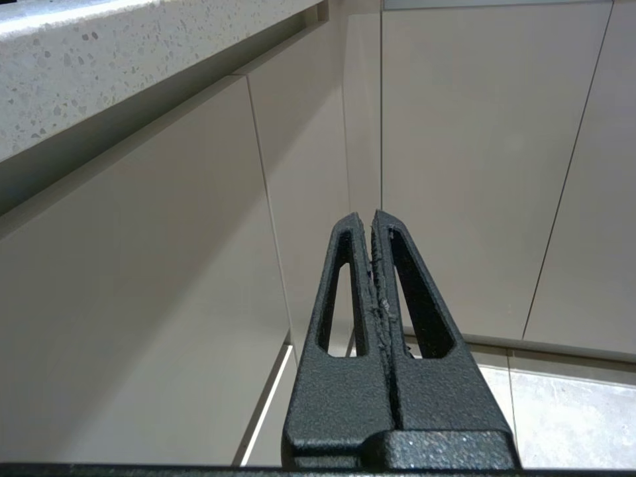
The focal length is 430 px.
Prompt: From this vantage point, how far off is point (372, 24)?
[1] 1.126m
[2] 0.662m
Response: 2

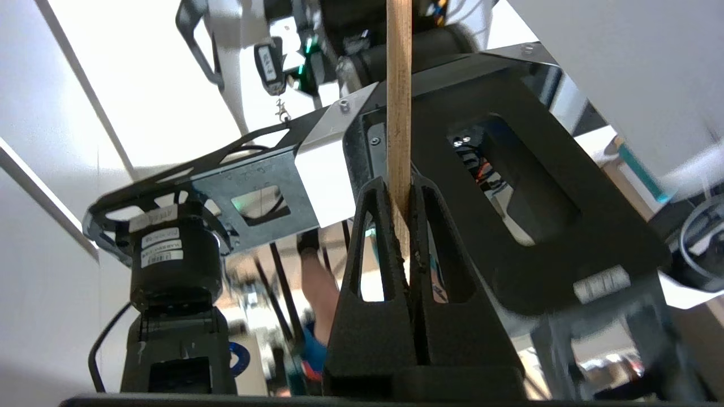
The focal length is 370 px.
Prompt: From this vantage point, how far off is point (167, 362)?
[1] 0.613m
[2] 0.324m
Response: 2

